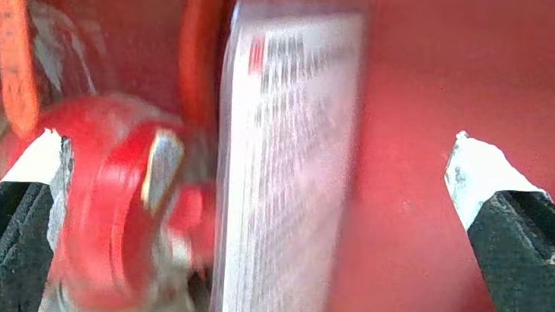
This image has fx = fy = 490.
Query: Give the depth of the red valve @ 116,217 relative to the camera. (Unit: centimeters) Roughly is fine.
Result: 20 cm.
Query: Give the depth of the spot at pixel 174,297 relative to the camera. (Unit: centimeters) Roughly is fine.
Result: 27 cm.
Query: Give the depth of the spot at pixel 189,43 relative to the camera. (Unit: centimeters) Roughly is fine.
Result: 26 cm.
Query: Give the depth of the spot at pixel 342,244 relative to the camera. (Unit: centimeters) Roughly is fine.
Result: 31 cm.
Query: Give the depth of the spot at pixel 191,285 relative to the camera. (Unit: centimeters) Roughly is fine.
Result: 29 cm.
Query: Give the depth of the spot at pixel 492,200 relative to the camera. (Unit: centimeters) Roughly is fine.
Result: 10 cm.
